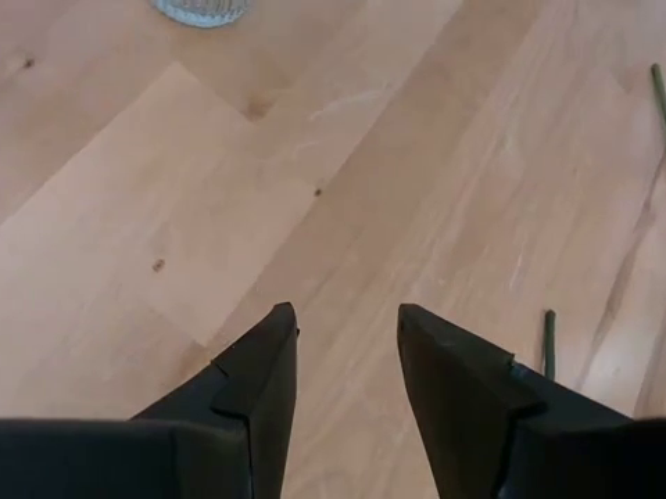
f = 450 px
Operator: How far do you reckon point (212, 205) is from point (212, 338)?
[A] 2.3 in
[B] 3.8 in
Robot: A
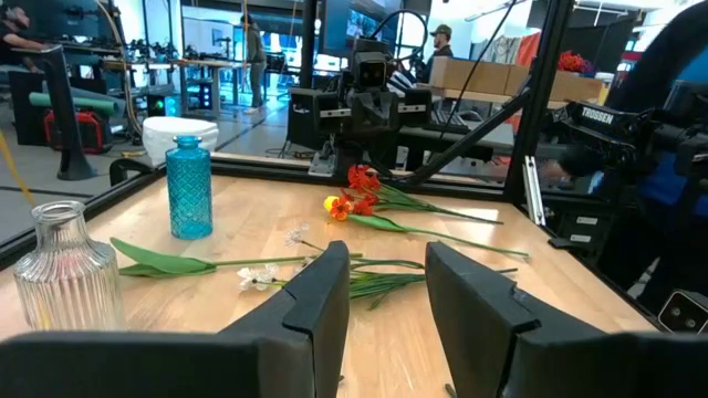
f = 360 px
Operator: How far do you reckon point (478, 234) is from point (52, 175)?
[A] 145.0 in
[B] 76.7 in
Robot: A
